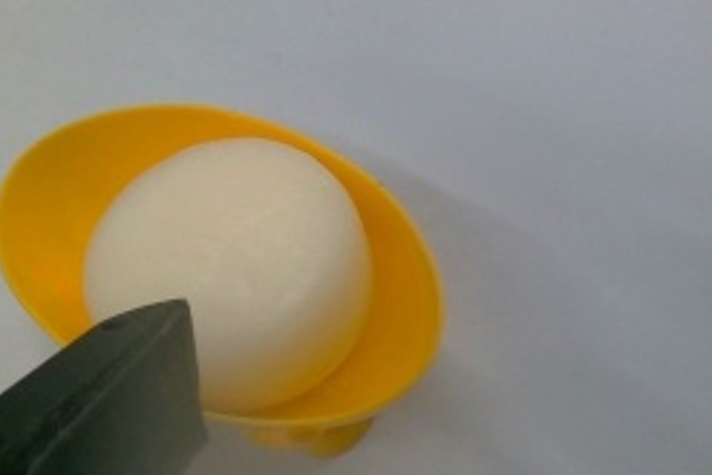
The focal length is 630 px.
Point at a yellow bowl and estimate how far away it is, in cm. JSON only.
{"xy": [67, 179], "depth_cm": 17.7}
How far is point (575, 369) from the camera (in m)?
0.19
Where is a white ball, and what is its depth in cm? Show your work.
Pixel: (229, 231)
Edge pixels: (135, 181), (345, 352)
Apparent size = sqrt((345 - 135)^2 + (352 - 181)^2) = 271 px
Actual size ≈ 6.8 cm
Depth = focal length * actual size / apparent size = 630 * 6.8 / 271 = 15.8 cm
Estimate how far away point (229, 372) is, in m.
0.14
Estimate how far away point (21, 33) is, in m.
0.28
